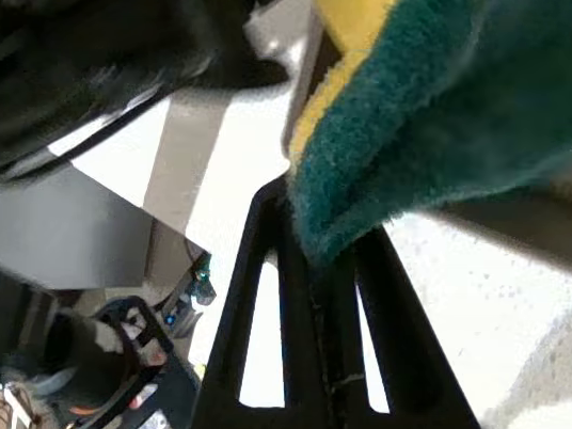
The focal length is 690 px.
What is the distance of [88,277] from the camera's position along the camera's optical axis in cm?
221.4

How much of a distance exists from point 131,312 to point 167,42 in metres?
0.484

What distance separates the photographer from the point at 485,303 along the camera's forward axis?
39.5 cm

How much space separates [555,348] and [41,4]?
0.298m

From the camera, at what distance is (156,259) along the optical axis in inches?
87.86

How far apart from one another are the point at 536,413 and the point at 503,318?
0.052 m

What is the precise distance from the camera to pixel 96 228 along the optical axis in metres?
2.223

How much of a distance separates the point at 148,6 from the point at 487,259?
23.6 cm

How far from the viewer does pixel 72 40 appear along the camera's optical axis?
0.267m

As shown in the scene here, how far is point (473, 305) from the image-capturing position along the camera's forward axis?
399mm

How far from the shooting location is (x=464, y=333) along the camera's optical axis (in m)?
0.403

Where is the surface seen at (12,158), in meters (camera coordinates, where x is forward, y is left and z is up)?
(0.284, 0.116, 0.024)

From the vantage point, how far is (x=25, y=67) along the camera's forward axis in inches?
10.54

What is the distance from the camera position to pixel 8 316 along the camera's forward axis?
546 mm

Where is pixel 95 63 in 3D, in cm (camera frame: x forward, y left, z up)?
(26.8, 7.6, 6.0)

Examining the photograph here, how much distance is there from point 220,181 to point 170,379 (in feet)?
0.683

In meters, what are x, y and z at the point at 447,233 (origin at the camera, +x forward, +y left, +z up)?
(0.414, -0.095, -0.011)
